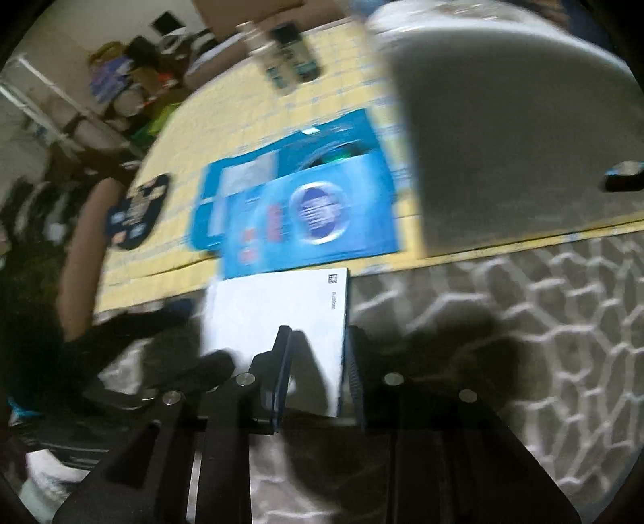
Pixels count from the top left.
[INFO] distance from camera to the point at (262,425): 2.6 inches
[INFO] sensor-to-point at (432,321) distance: 4.4 inches
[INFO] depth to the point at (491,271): 4.1 inches
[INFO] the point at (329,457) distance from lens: 4.1 inches
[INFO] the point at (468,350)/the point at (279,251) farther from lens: The point at (279,251)
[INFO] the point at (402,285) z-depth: 4.9 inches
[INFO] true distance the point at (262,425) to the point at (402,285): 3.7 inches
